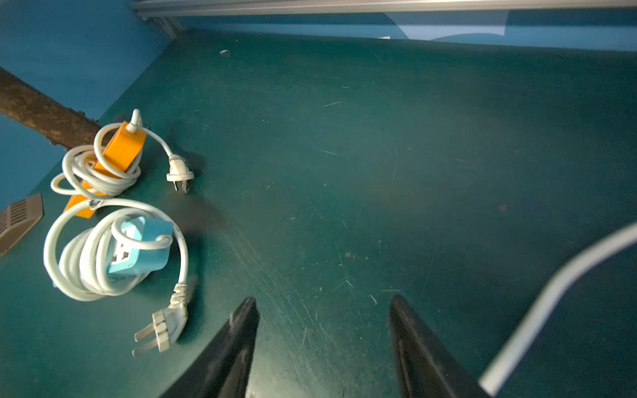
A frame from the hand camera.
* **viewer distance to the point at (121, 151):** 33 centimeters
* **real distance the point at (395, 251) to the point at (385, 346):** 7 centimeters
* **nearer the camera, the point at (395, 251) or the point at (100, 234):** the point at (395, 251)
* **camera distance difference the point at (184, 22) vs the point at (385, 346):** 44 centimeters
